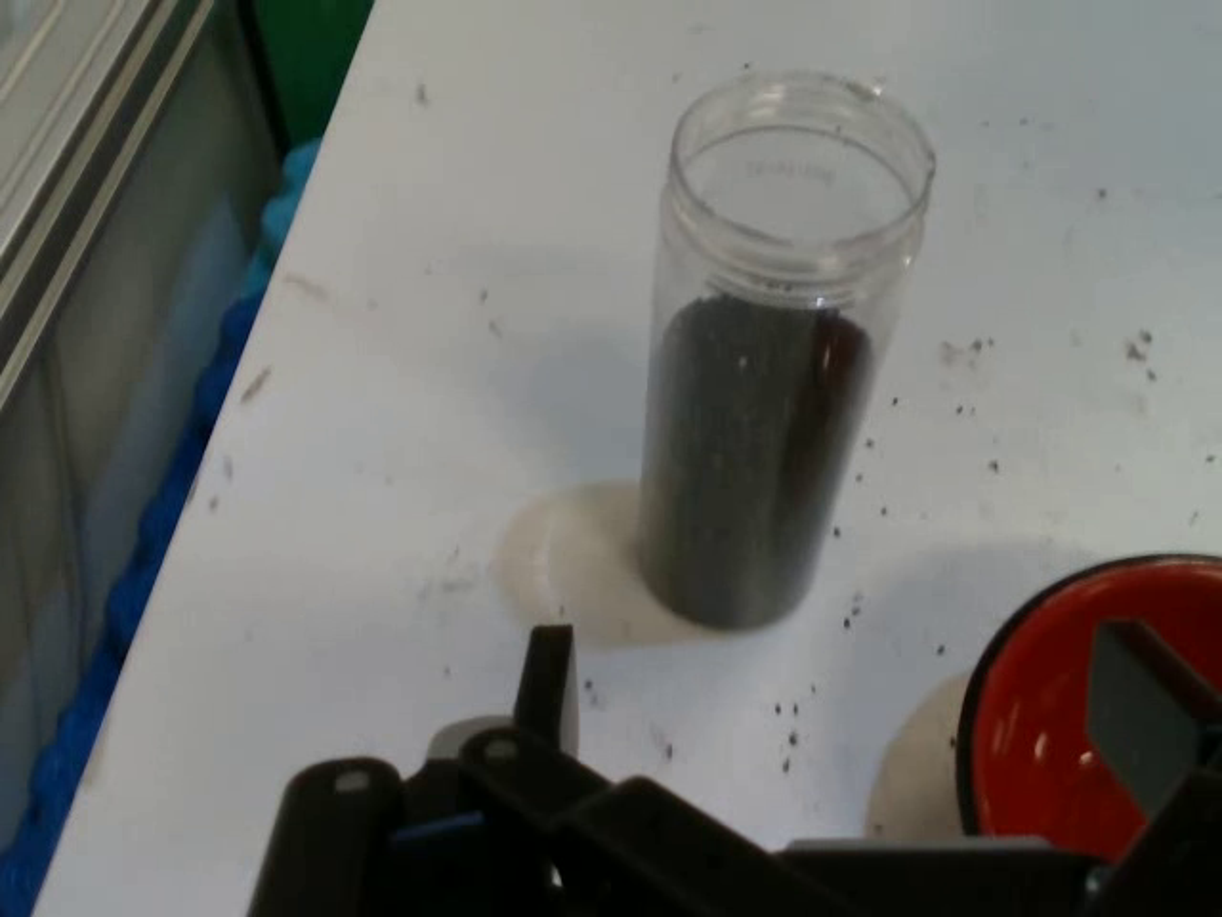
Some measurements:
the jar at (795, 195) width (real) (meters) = 0.06
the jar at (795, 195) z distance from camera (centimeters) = 29
